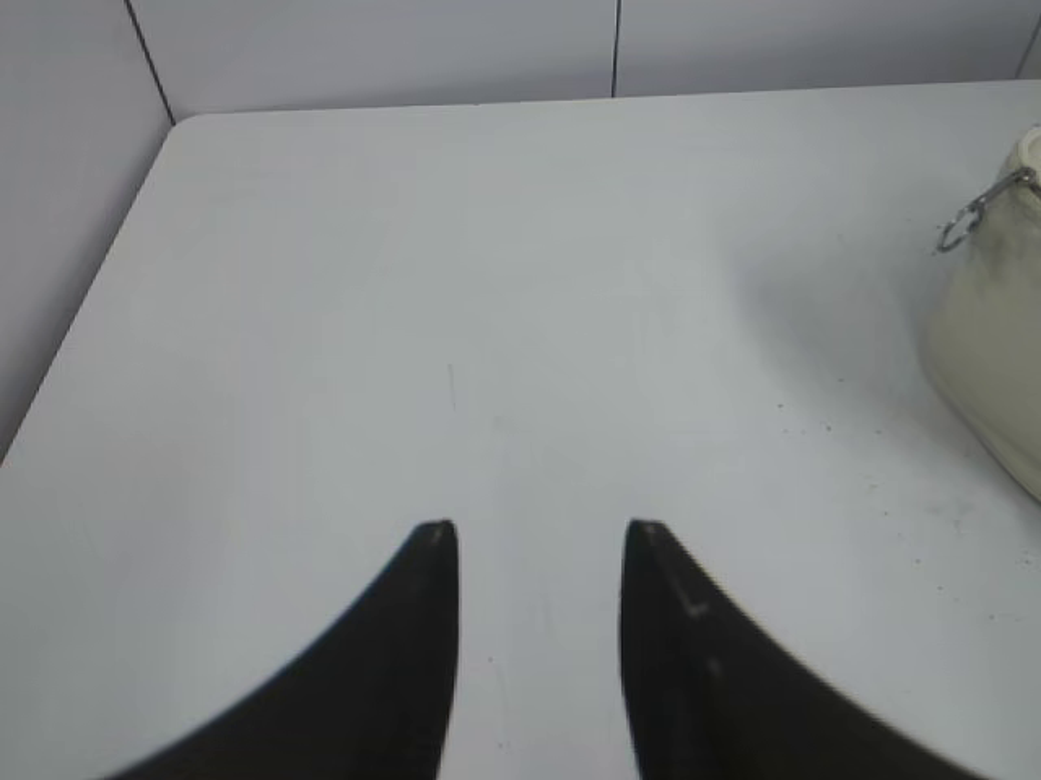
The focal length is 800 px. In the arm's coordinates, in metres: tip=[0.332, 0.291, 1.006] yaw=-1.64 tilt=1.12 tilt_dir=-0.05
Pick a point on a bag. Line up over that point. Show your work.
Bag: at (991, 327)
Going straight down, the gripper lands: below the picture
Error right in the picture ≈ 0.225 m
Error up in the picture ≈ 0.230 m
Picture right, in the arm's axes = (cos(yaw), sin(yaw)) = (cos(-1.64), sin(-1.64)) = (-0.069, -0.998)
Picture up, in the arm's axes = (-sin(yaw), cos(yaw)) = (0.998, -0.069)
Move = error right · picture right + error up · picture up = 0.225 · (-0.069, -0.998) + 0.230 · (0.998, -0.069) = (0.214, -0.240) m
Goal = tip + move = (0.332, 0.291) + (0.214, -0.240) = (0.546, 0.051) m
Distance to move = √(0.214² + (-0.240)²) = 0.322 m
Already lined up (within 0.02 m)? 0.322 ≥ 0.02, so no
